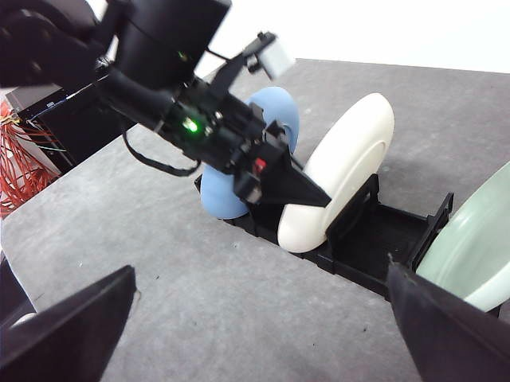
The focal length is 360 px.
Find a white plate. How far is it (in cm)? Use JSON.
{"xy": [343, 166], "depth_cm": 33.8}
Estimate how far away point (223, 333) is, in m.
0.426
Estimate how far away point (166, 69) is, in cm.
28.2
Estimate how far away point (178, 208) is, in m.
0.630
